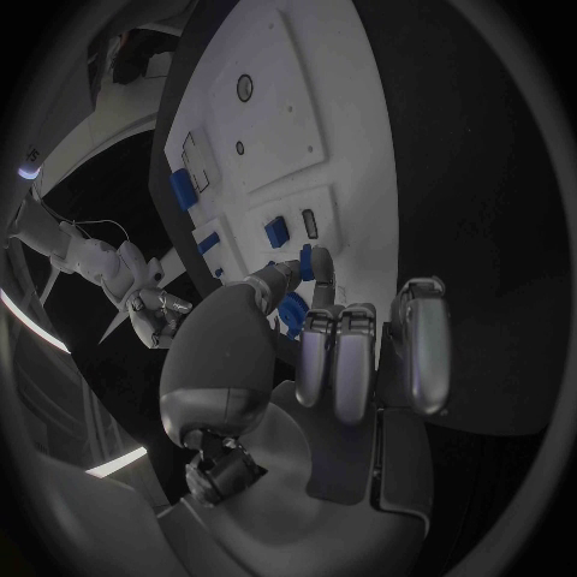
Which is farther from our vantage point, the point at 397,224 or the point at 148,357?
the point at 148,357

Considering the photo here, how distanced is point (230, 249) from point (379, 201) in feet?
0.70

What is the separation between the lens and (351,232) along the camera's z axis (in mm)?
128

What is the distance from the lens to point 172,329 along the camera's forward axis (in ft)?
0.92

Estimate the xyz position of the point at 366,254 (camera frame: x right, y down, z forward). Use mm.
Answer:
(64, -24, 130)

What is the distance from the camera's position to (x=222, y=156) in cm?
16.4

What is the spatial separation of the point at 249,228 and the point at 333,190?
0.13m

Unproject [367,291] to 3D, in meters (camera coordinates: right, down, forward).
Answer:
(0.074, 0.002, 0.149)

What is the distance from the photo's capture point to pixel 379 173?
92mm

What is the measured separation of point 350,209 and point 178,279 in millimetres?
1516

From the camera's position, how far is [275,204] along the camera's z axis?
150mm

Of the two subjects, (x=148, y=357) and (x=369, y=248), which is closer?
(x=369, y=248)

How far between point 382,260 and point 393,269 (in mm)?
11

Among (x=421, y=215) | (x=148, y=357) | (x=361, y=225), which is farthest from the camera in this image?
(x=148, y=357)

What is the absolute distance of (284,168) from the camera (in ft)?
0.41

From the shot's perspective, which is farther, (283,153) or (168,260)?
(168,260)

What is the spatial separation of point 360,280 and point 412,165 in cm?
9.3

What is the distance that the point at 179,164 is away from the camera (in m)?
0.22

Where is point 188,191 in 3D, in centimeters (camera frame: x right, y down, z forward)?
(-17.2, -13.0, 22.4)

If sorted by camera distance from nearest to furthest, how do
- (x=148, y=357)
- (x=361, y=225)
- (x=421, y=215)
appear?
(x=421, y=215) → (x=361, y=225) → (x=148, y=357)

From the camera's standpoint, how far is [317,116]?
90mm

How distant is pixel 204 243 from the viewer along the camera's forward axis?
8.93 inches

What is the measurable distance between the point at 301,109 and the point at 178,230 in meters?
0.47
